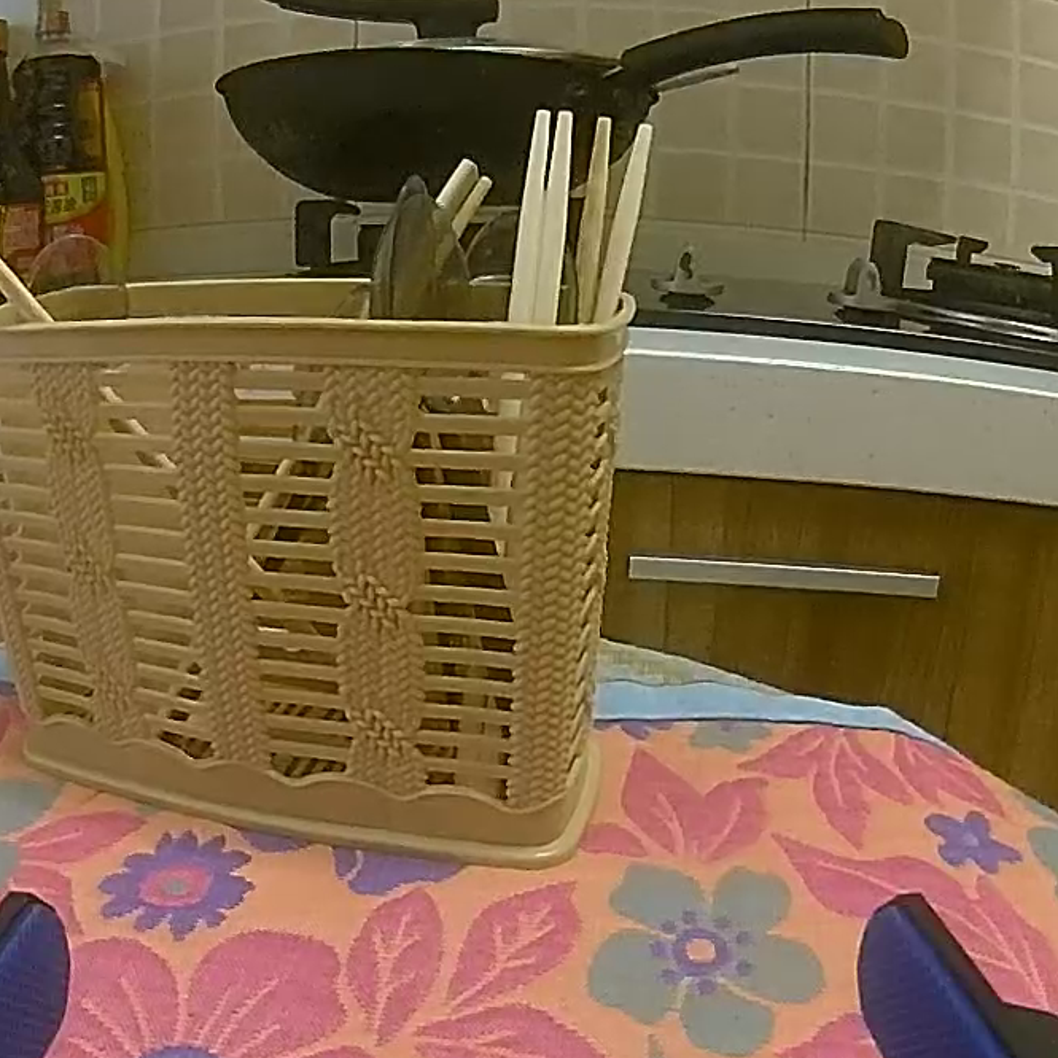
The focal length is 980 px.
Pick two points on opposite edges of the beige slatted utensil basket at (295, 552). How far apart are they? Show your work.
True size ≈ 16.2 cm
Edge pixels: (251, 827), (291, 279)
Apparent size = √((291 - 251)² + (827 - 279)²) = 549 px
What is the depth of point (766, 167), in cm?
85.2
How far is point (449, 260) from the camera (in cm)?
23.2
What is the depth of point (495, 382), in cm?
20.4
